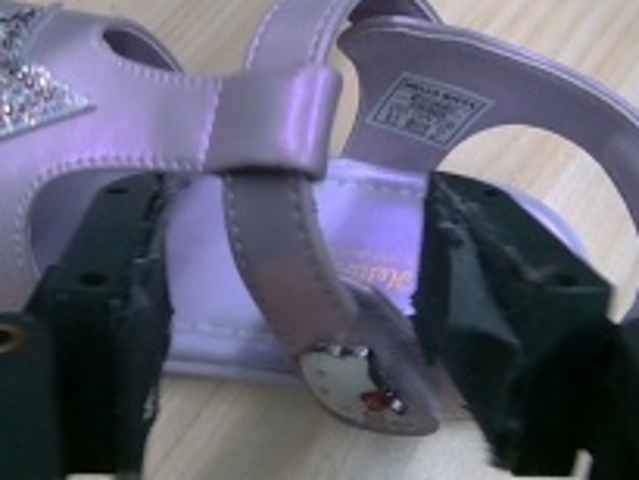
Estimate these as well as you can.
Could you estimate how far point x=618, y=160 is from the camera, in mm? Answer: 133
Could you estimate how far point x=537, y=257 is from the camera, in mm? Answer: 81
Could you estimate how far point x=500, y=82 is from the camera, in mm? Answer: 134
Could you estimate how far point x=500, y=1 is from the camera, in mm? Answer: 202
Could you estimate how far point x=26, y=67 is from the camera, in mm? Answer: 107
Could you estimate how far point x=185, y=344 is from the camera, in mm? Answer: 142
